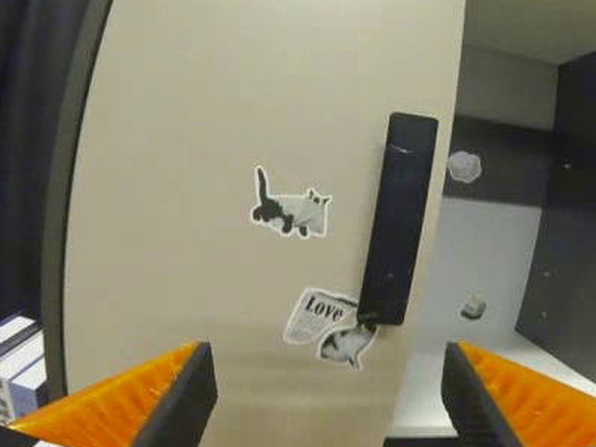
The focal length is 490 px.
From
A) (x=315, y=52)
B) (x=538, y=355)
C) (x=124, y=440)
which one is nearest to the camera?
(x=124, y=440)

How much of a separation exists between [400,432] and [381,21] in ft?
1.20

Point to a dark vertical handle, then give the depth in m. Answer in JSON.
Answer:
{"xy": [399, 217], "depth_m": 0.275}

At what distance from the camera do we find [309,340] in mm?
325

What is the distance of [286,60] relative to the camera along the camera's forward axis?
28.8 cm

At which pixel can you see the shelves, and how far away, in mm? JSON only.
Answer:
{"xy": [558, 8], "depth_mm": 378}

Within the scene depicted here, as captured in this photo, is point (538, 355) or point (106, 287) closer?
point (106, 287)

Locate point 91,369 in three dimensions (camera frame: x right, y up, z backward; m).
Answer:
(-0.157, -0.133, -0.328)

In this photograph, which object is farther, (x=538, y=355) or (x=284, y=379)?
(x=538, y=355)

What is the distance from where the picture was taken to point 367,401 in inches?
13.29

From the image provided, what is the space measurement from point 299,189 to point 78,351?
0.22 meters

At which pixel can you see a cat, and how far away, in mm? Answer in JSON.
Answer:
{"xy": [290, 207], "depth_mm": 305}

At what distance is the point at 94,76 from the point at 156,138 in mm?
67

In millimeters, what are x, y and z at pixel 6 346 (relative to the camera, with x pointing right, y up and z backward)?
(-355, -189, -492)

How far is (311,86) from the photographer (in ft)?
0.96

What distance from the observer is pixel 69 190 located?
30.1 centimetres

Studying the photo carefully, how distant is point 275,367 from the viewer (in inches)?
12.97

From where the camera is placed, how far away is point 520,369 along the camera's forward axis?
0.12 meters

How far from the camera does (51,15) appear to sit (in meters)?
0.69

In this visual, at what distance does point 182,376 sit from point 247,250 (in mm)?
180
